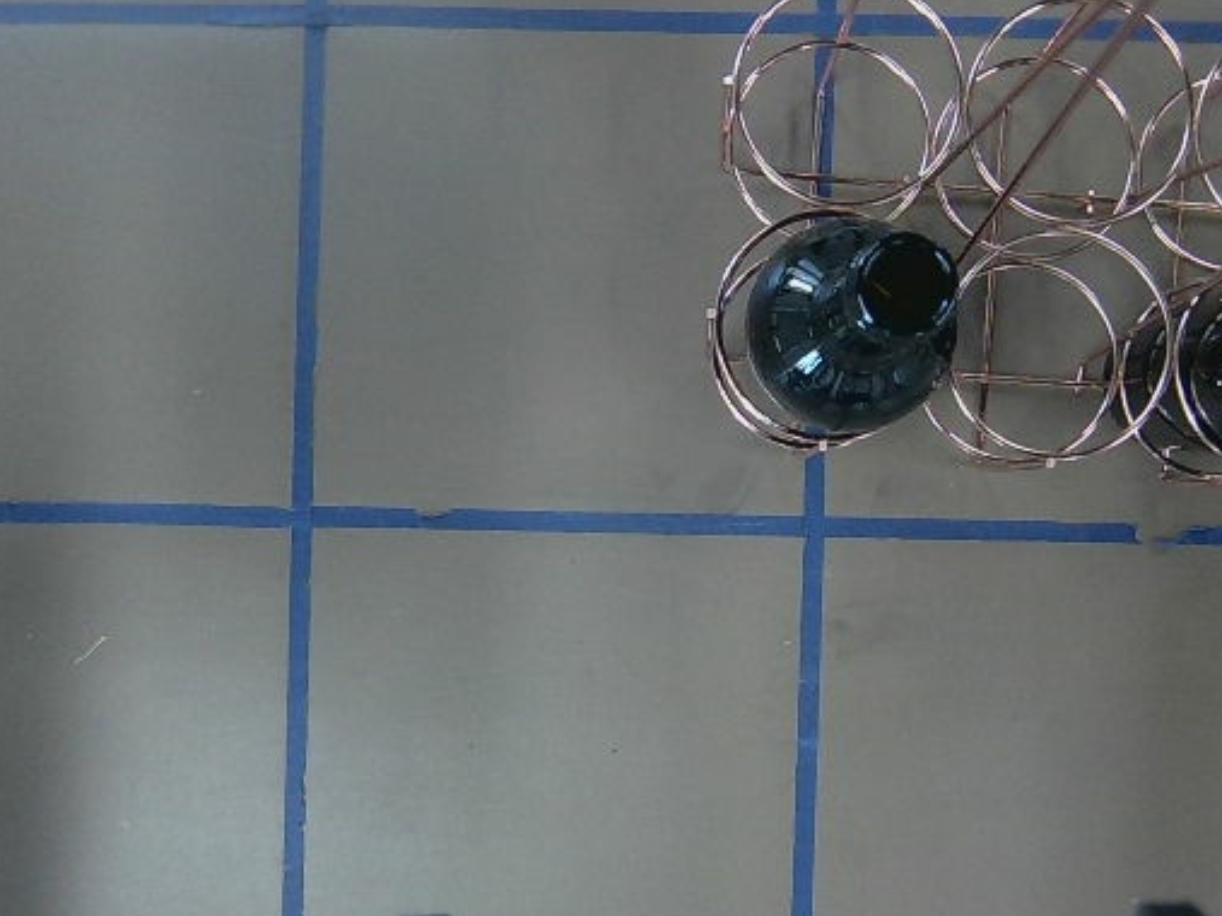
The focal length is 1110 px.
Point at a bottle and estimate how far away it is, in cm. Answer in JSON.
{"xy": [852, 307], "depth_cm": 28.1}
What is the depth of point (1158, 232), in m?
0.52
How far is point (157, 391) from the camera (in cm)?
53.2
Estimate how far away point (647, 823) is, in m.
0.54
